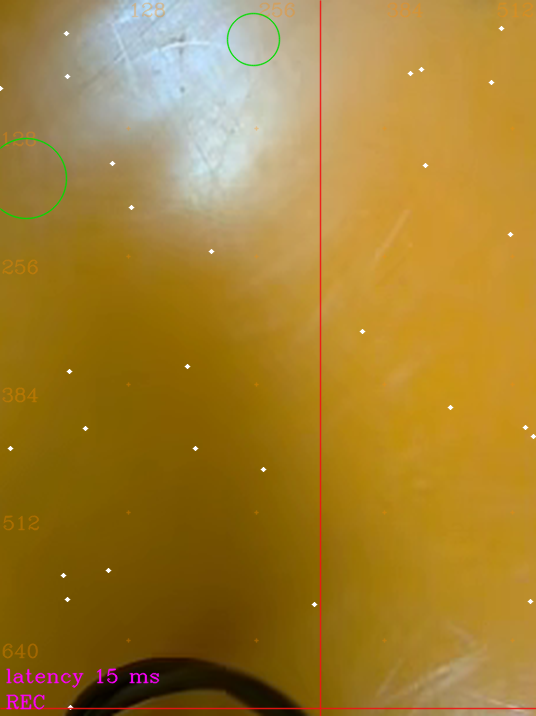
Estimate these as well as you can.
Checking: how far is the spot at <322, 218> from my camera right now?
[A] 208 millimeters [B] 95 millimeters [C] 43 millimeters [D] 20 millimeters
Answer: [B] 95 millimeters
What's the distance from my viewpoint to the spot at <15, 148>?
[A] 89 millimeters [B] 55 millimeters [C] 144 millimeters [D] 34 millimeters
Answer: [A] 89 millimeters
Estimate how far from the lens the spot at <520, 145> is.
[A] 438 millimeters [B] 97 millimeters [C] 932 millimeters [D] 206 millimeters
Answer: [B] 97 millimeters
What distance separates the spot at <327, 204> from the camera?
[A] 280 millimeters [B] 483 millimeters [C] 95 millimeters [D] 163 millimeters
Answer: [C] 95 millimeters
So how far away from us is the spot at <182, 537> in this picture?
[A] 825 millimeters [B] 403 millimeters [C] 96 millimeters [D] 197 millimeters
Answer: [C] 96 millimeters
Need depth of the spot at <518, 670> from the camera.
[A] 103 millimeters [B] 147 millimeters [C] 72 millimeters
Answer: [A] 103 millimeters
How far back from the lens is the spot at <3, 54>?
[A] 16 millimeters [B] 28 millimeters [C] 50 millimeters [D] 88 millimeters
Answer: [D] 88 millimeters
